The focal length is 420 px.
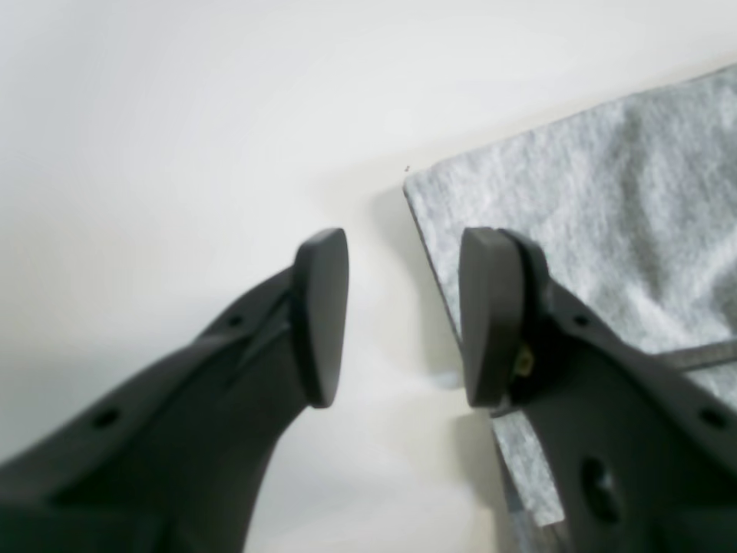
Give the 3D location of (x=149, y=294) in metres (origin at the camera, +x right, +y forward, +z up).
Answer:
(-0.119, 0.244, -0.010)

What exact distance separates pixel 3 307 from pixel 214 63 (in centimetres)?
18.9

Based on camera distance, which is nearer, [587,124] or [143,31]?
[587,124]

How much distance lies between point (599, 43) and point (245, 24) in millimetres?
178

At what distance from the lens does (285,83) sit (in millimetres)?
220

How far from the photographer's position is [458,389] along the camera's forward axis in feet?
0.594

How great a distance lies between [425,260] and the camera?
0.622ft

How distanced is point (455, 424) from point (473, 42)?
0.173 meters

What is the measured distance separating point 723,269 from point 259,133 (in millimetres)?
221

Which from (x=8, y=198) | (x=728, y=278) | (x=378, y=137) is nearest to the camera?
(x=728, y=278)

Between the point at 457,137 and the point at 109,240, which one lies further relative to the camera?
the point at 109,240

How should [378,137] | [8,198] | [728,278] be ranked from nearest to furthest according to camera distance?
[728,278] → [378,137] → [8,198]

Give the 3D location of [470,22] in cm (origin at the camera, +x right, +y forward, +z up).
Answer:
(4.7, 18.8, 11.7)

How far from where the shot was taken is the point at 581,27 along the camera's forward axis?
0.172 meters

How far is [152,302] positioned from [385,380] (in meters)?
0.139

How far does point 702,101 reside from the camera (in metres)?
0.155

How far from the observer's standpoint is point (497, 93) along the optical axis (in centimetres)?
18.3

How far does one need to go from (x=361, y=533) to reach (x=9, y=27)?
370 millimetres

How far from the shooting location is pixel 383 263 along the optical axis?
0.197m

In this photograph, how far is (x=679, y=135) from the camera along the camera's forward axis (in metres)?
0.157

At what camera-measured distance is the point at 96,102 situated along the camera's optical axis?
0.262 m

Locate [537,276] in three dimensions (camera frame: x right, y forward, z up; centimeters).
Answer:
(3.3, 7.9, 0.0)

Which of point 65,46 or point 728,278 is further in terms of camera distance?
point 65,46
